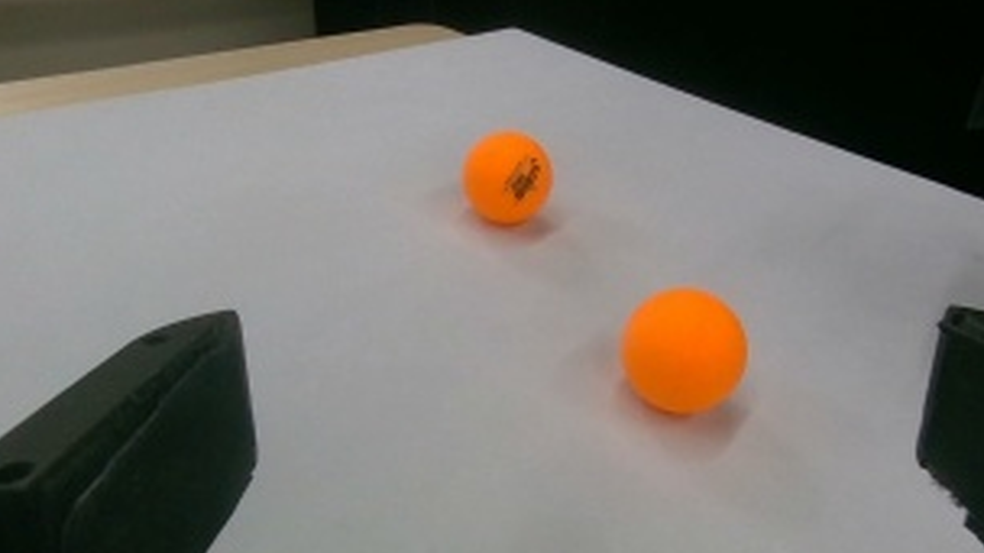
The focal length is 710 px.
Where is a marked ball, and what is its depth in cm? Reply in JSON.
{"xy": [506, 179], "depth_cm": 29.6}
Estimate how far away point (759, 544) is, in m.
0.195
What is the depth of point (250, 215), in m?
0.300
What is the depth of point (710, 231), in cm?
34.3
